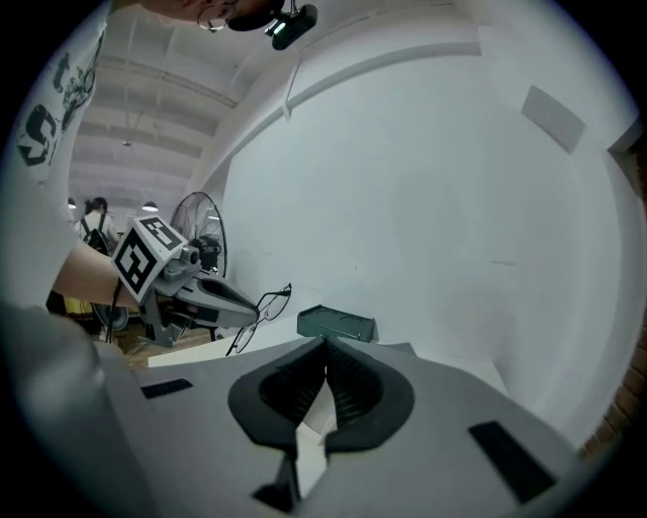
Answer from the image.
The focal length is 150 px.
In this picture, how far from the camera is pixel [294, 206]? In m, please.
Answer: roughly 0.781 metres
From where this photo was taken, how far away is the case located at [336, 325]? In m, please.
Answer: roughly 0.494 metres
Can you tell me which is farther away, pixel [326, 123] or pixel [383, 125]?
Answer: pixel [326, 123]
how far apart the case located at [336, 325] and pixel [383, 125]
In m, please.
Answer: roughly 0.821 metres
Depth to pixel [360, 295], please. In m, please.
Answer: roughly 0.557 metres
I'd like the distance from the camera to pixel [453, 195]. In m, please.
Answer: roughly 0.381 metres
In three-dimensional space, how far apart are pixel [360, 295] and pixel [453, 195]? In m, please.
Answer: roughly 0.472 metres
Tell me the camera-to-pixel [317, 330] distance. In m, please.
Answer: roughly 0.492 metres
